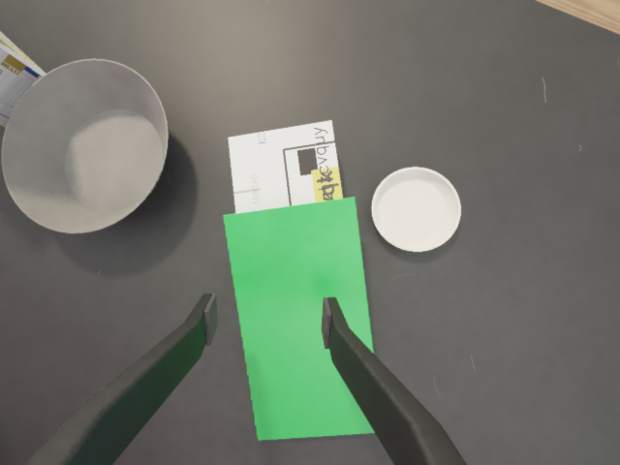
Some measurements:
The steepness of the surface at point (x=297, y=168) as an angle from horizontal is 0°.
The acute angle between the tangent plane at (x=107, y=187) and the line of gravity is 90°.
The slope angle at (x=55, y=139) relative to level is 58°.
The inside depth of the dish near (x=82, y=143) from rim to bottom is 3.5 centimeters.
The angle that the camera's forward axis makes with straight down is 6°.
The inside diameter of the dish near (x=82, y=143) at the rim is 13.4 centimeters.
